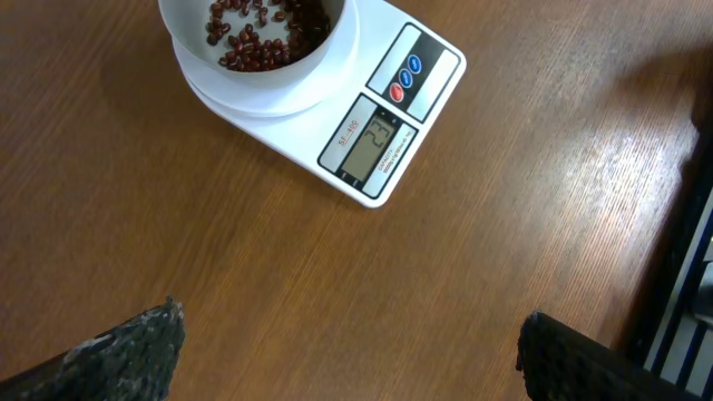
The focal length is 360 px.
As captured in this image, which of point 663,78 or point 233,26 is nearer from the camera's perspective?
point 233,26

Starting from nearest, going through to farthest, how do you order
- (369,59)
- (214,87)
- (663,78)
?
(214,87) → (369,59) → (663,78)

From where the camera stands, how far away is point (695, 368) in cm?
27.0

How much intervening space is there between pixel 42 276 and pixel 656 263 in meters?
0.50

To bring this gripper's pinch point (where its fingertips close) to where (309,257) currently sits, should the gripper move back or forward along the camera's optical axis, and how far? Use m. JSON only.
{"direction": "forward", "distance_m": 0.195}

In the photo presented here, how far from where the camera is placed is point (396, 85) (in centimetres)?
29.2

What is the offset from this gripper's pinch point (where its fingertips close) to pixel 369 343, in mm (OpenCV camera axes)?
(10, 78, 188)

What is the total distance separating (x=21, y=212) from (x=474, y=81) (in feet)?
1.28

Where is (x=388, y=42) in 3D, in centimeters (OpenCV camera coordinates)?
(2.5, -12.9, 29.4)

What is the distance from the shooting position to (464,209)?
11.82 inches

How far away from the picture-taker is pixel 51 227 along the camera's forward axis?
0.945 feet

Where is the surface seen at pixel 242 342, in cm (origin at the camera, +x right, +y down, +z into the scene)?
(-8.9, 11.0, 28.0)

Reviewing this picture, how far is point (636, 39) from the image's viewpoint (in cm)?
32.7

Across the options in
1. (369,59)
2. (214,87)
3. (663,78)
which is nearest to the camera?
(214,87)

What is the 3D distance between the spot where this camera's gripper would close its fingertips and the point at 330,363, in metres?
0.21

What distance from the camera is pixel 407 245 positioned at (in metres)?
0.29

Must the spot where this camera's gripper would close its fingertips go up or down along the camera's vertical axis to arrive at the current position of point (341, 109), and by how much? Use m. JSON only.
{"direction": "up", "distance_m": 0.105}

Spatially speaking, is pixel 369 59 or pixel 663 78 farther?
pixel 663 78

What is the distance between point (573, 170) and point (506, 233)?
0.268ft

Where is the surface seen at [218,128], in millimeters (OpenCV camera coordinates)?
(-116, -61, 303)

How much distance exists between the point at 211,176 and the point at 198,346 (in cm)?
13.5

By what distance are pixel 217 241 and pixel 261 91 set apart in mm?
122

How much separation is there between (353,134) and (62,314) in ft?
0.88

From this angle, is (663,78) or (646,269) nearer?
(646,269)

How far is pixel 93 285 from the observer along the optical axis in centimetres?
28.3

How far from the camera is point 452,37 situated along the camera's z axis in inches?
12.64

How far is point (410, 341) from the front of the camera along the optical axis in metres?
0.28
